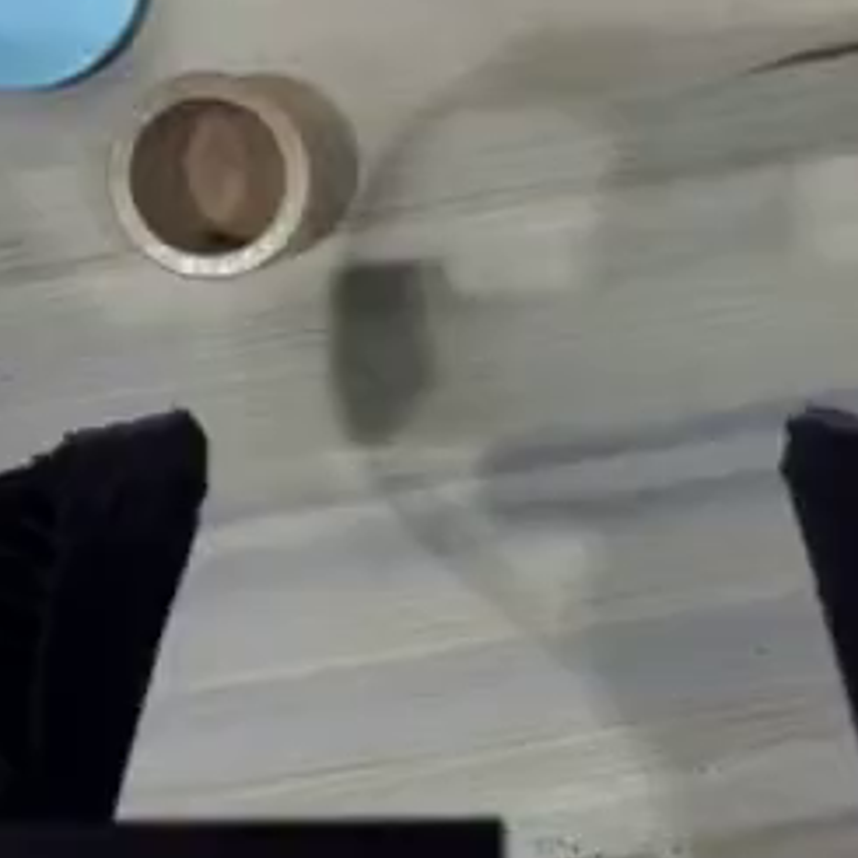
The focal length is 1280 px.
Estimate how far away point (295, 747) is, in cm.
44.0
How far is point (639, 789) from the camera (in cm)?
44.6
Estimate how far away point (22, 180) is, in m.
0.414
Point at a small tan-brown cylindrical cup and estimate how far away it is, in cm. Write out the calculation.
Location: (232, 155)
Edge pixels: (232, 78), (232, 274)
Span in pixels = 274 - 78 = 196 px
Actual span: about 5.5 cm
Distance = focal length * actual span / span in pixels = 1280 * 5.5 / 196 = 35.9 cm
